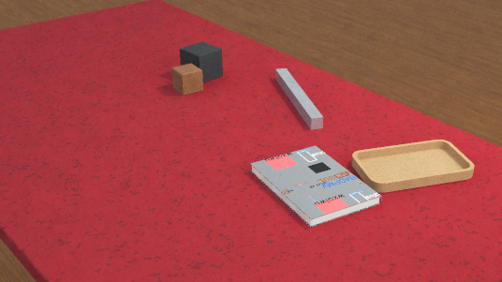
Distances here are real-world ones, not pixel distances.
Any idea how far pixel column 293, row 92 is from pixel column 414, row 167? 32.3 cm
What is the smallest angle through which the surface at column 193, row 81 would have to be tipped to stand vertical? 0 deg
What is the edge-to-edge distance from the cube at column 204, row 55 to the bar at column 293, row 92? 11.2 cm
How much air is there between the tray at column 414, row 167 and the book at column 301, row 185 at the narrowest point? 1.1 cm
